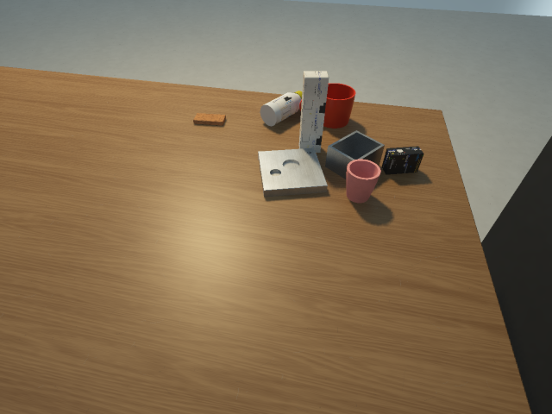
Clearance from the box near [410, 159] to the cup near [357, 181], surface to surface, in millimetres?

51 mm

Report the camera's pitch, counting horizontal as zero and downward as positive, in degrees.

44°

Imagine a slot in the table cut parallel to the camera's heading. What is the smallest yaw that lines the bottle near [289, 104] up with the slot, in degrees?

41°

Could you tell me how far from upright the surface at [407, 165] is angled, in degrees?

0°

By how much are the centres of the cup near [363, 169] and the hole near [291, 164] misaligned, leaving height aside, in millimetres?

117 mm

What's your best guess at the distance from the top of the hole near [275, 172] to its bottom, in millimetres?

6 mm

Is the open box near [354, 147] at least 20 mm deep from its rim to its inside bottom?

yes

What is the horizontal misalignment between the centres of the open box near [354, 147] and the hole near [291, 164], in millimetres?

105 mm

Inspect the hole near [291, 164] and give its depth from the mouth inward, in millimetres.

5 mm

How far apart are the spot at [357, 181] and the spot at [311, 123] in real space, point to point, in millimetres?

144 mm

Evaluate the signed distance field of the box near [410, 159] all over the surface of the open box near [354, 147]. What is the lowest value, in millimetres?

6 mm

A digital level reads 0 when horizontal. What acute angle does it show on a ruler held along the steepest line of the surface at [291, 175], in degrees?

0°

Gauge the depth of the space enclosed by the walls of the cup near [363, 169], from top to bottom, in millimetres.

45 mm

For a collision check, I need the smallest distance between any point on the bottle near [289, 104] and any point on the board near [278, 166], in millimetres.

89 mm

